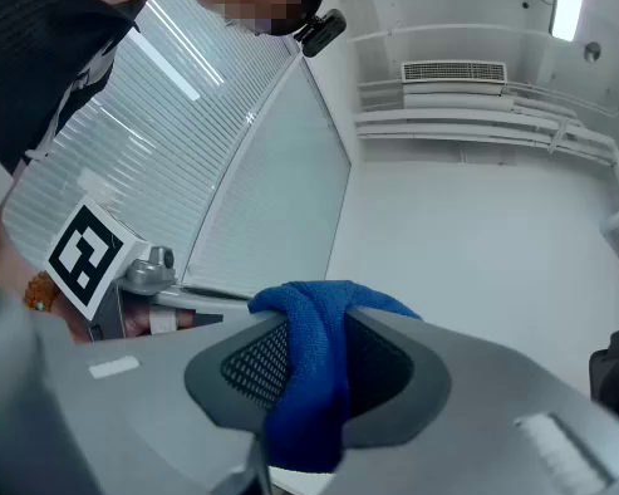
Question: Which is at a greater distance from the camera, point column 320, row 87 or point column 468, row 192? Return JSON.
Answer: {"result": "point column 468, row 192"}

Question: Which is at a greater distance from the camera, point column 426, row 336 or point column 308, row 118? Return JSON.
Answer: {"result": "point column 308, row 118"}

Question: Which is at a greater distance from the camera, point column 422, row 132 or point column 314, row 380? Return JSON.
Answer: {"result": "point column 422, row 132"}

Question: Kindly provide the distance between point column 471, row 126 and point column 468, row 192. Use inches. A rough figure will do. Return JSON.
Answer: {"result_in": 23}

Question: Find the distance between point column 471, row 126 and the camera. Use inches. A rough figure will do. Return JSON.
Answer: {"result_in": 41}

